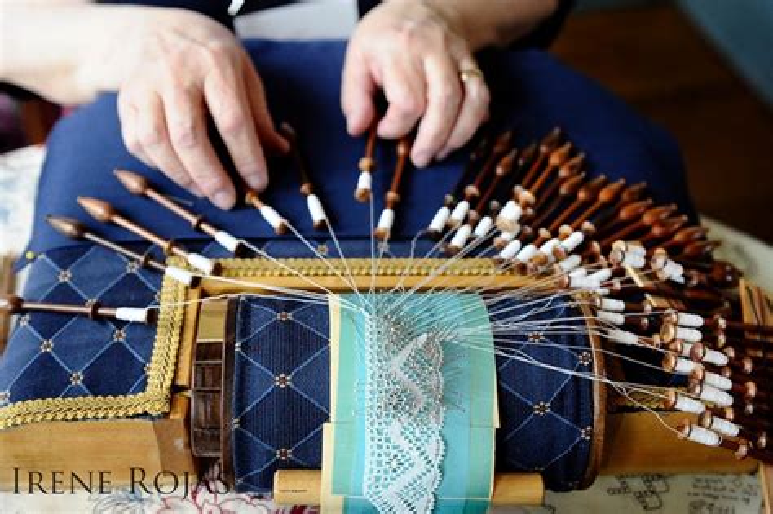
the wooden roller distance from viewpoint:
82.4 cm.
spatial distance the wooden bobbin at (178, 209) to the wooden roller at (499, 496):
30.0 cm.
deeper of the spot at pixel (357, 387) and the spot at pixel (377, 167):
The spot at pixel (377, 167).
the wooden bobbin at (178, 209) range from camera:
92.7 cm.
depth at the spot at pixel (583, 371):
83.2 cm.
